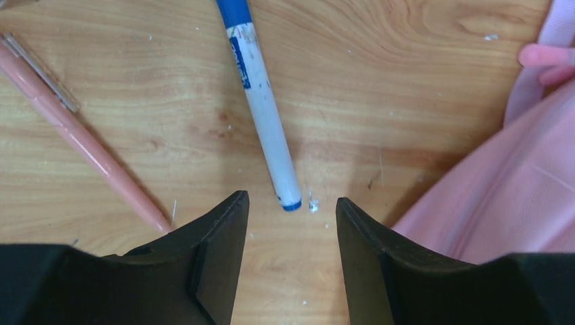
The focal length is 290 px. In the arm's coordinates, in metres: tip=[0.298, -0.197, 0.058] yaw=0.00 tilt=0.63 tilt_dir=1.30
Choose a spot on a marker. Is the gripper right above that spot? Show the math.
Marker: pixel (268, 129)
Going straight down, the gripper lands at: (281, 181)
Error right in the image ~ -0.008 m
Error up in the image ~ 0.032 m
Image right, in the arm's axes = (cos(yaw), sin(yaw)) = (cos(0.00), sin(0.00)) = (1.000, 0.000)
Image up, in the arm's axes = (-sin(yaw), cos(yaw)) = (0.000, 1.000)
Move = error right * image right + error up * image up = -0.008 * (1.000, 0.000) + 0.032 * (0.000, 1.000) = (-0.008, 0.032) m
Target = tip + move = (0.298, -0.197) + (-0.008, 0.032) = (0.290, -0.165) m
Length of the move = sqrt((-0.008)**2 + 0.032**2) = 0.033 m
Lined up (within 0.02 m)? 0.033 >= 0.02, so no
